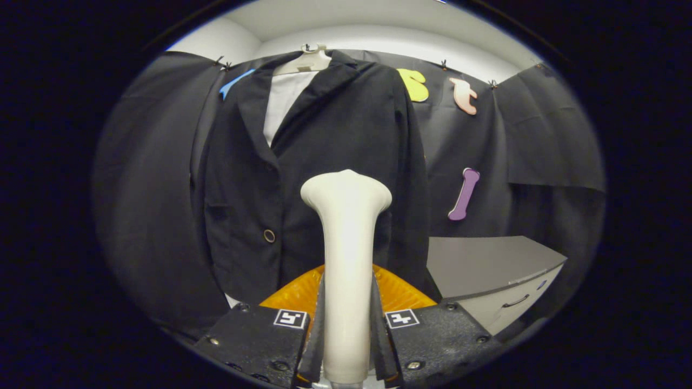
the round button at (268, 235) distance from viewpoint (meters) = 0.237
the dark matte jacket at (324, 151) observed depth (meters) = 0.244
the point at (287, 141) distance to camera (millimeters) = 247
